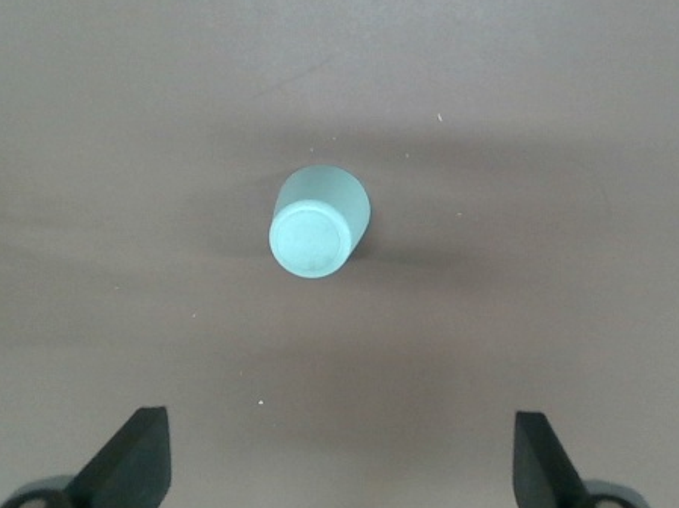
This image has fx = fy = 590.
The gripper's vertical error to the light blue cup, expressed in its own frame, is 2.6 centimeters up.
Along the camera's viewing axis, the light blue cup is 39.8 centimeters out.
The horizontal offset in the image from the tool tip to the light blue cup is 3.2 centimeters left.
